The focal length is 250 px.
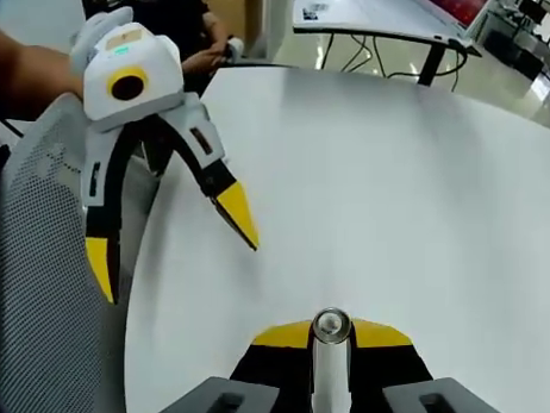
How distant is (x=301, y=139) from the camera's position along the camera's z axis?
0.322m

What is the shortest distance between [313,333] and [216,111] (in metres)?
0.353

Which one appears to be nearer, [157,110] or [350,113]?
[157,110]

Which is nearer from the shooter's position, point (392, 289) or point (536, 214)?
point (392, 289)

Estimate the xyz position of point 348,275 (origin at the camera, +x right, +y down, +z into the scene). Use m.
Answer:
(0.068, 0.066, 0.225)

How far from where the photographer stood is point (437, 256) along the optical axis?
0.225 meters

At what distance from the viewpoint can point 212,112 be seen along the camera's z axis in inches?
14.46

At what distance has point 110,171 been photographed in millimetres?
160

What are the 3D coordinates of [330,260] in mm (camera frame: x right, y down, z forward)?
(53, 52, 235)

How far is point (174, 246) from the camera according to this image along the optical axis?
0.832 feet

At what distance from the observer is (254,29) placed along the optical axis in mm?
1742

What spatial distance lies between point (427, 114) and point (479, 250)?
0.251 m

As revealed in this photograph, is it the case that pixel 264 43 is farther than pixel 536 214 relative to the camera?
Yes

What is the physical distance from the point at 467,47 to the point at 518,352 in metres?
0.408

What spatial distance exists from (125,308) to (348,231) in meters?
0.280

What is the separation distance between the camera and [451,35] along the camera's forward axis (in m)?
0.222

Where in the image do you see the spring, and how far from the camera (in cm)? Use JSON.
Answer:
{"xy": [330, 327], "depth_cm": 11.4}

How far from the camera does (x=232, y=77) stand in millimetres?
420
